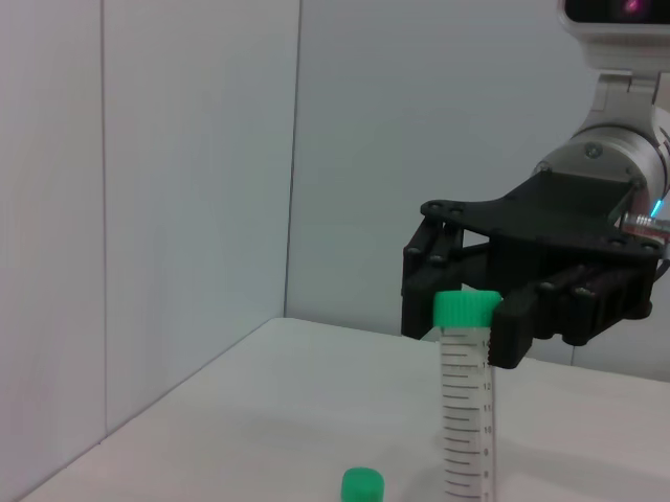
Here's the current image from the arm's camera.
Input: How far does the camera sit from the cap near (468, 309), in cm? Number only.
Output: 24.5
Input: I'd like the distance from the camera to the point at (611, 433). Use cm. Number only.
Output: 62.6
Input: Depth estimate for the point at (242, 414), please. Use cm. Number only.
Output: 60.3
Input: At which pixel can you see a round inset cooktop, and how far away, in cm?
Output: No round inset cooktop visible.
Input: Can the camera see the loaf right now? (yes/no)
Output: No.
